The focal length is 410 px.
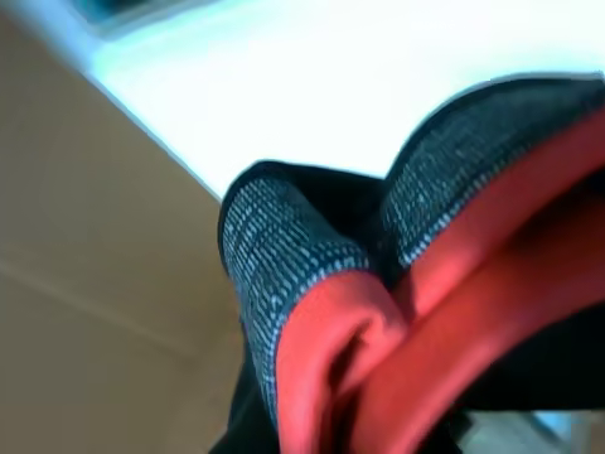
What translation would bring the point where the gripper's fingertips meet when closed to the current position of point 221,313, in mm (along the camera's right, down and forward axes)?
(-131, 100, 552)

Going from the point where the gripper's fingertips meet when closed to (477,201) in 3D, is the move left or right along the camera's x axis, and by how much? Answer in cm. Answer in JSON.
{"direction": "right", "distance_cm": 2.3}

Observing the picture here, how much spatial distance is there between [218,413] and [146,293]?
186 mm

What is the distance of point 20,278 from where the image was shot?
1.455ft

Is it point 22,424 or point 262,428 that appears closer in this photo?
point 262,428

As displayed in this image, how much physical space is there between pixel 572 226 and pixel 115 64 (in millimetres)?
524

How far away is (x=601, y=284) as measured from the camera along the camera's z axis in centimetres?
6.6

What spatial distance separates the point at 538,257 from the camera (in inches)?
2.68

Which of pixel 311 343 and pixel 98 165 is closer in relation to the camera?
pixel 311 343

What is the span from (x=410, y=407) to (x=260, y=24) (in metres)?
0.397

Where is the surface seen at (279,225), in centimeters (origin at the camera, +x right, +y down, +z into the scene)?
(-0.4, 0.0, 7.7)

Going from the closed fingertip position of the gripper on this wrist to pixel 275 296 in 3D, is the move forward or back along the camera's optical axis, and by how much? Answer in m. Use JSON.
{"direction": "back", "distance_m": 0.025}

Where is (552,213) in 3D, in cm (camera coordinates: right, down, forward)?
(4.5, -0.2, 7.0)

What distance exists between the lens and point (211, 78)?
1.489 ft

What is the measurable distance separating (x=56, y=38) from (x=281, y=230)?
19.85 inches

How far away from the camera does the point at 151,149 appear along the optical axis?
550 mm

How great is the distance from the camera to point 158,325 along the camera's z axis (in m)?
0.564

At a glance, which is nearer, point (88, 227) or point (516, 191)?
point (516, 191)

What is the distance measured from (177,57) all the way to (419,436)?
1.534 ft

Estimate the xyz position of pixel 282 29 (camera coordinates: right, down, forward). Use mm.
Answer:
(-18, -186, 386)

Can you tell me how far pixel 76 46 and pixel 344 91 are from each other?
30.5 cm

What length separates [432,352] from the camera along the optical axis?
0.216 feet

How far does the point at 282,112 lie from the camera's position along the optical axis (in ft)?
1.491

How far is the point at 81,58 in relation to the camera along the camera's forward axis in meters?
0.475

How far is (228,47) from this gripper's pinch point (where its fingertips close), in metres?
0.397
